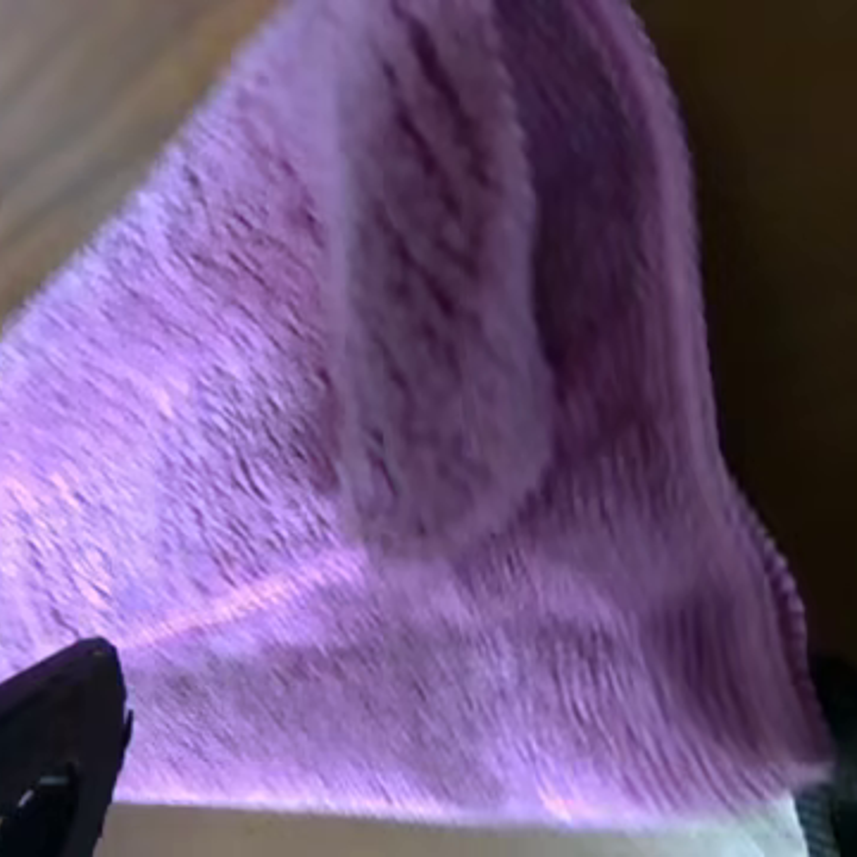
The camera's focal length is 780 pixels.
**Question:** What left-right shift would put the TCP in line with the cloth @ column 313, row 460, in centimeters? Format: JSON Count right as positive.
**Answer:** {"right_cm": -2.3}

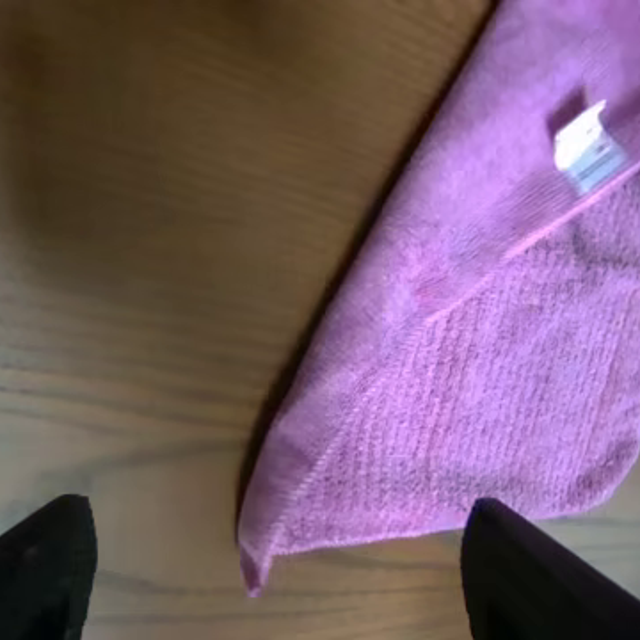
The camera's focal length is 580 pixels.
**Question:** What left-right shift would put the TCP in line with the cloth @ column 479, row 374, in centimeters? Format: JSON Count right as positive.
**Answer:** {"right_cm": 10.2}

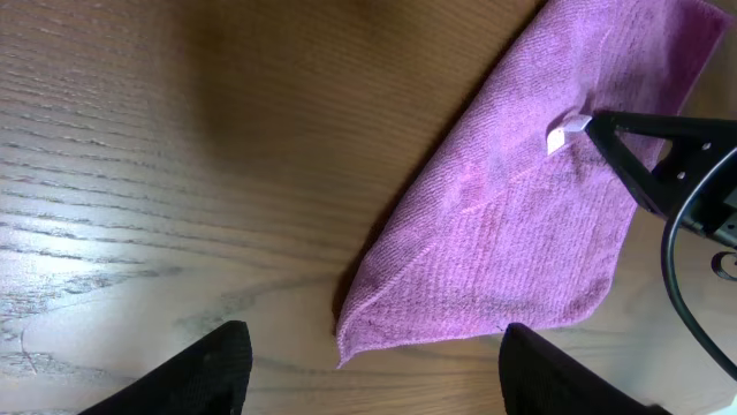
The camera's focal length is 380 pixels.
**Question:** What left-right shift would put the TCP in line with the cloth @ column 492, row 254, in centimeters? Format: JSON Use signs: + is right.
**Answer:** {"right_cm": 9.1}

